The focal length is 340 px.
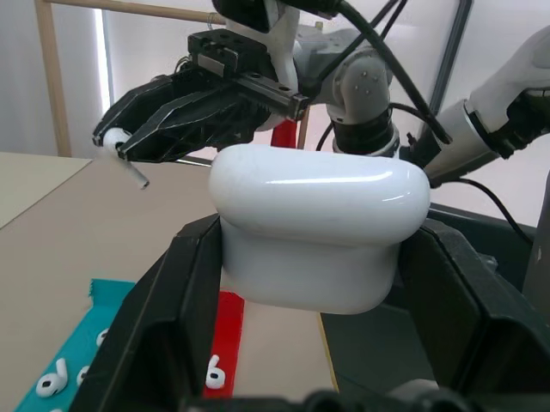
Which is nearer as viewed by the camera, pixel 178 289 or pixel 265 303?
pixel 178 289

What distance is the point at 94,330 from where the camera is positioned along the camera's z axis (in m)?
0.29

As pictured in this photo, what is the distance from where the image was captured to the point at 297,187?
77mm

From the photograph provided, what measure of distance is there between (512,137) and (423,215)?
27.7 cm

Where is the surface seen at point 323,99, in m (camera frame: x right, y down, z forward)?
(0.042, -0.095, 0.294)

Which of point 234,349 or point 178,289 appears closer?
point 178,289

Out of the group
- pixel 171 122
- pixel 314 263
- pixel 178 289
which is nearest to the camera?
pixel 178 289

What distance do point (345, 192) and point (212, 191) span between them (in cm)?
3.2

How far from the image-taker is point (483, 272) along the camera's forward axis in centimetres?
6.7

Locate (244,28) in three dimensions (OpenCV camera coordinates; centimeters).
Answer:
(-1.7, -10.2, 18.9)

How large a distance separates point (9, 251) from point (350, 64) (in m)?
0.42

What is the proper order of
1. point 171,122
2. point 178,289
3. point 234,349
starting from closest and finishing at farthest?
point 178,289 → point 171,122 → point 234,349

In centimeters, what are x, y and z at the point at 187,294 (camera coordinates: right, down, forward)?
(-1.7, 1.7, 6.5)

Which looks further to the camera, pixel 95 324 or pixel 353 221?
pixel 95 324

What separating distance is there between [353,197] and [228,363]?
0.25 metres

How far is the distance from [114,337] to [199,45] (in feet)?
0.53

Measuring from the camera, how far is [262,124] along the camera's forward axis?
0.21 meters

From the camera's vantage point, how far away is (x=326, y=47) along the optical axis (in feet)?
0.85

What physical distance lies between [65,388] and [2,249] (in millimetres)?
236

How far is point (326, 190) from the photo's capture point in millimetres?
77

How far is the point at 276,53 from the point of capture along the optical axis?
197mm

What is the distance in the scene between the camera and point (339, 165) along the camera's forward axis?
3.15 inches

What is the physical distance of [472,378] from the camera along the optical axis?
65mm
